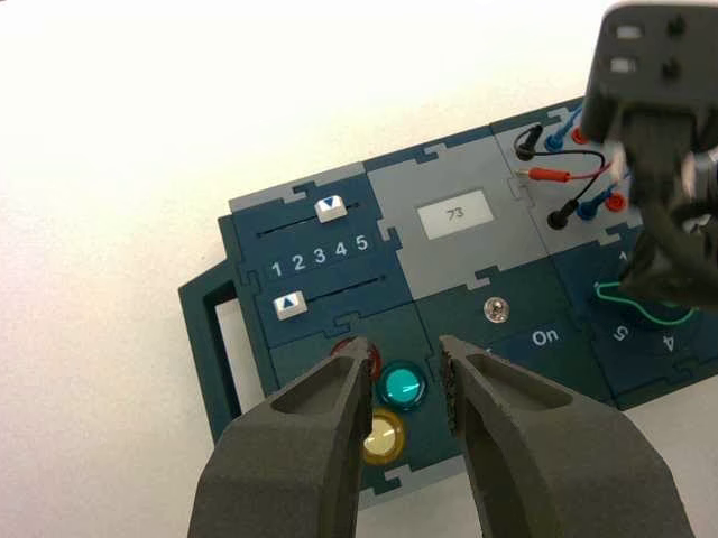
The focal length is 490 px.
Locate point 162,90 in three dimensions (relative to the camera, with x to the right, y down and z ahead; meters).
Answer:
(-0.191, -0.174, 0.476)

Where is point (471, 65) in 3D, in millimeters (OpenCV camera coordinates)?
(112, -203, 479)

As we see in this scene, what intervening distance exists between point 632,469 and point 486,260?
0.882 feet

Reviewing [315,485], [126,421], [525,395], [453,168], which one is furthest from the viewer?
[126,421]

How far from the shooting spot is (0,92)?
479 mm

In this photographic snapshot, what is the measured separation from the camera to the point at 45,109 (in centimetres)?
47.3

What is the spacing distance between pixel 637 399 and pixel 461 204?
0.172 meters

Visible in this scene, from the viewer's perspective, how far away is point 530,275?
0.327 meters

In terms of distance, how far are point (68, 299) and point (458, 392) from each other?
403 millimetres

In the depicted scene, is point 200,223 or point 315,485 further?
point 200,223

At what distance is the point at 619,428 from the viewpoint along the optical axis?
0.253 feet

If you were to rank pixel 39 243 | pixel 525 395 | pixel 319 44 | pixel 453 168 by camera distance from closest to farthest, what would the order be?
pixel 525 395 < pixel 453 168 < pixel 39 243 < pixel 319 44

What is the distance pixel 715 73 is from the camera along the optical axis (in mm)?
145

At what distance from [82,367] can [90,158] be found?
0.192 m

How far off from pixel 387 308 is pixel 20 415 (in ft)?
1.018

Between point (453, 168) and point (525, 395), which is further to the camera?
point (453, 168)

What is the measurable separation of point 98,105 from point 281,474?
1.651 feet

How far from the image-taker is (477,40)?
487 millimetres

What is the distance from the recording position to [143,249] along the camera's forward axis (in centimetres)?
43.0

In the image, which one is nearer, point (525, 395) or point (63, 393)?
point (525, 395)

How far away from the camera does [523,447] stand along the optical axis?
0.076 metres

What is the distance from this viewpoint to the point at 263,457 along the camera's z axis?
74 mm

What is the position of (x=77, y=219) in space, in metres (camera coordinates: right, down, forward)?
(-0.250, -0.045, 0.439)
